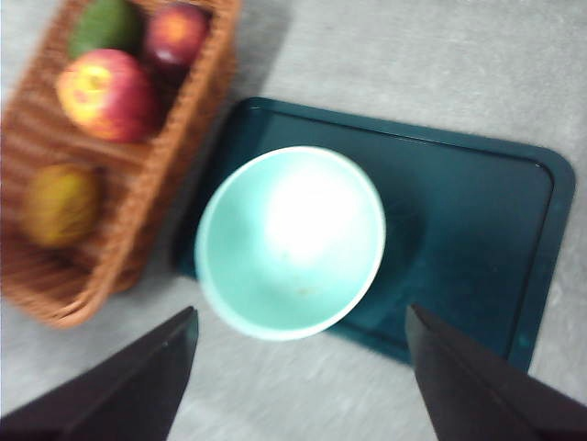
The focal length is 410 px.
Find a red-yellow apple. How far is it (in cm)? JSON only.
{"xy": [105, 94], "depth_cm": 31.8}
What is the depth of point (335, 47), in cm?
35.6
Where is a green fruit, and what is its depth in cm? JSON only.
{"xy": [108, 23], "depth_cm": 35.0}
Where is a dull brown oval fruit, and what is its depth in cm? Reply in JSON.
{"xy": [60, 204], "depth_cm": 32.4}
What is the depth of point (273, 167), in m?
0.294
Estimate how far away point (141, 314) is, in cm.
33.9
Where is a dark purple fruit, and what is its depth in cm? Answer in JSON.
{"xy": [174, 35], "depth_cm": 32.1}
